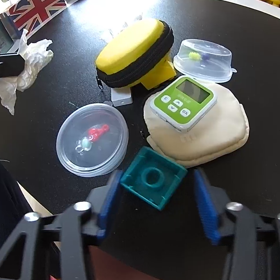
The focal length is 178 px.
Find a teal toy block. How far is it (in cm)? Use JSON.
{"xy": [154, 180], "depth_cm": 11.5}
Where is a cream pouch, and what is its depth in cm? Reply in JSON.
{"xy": [200, 141], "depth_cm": 12.3}
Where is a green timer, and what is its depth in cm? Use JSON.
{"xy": [184, 103], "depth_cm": 13.4}
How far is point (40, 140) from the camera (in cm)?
15.6
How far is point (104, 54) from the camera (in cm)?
14.5
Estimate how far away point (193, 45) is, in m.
0.150
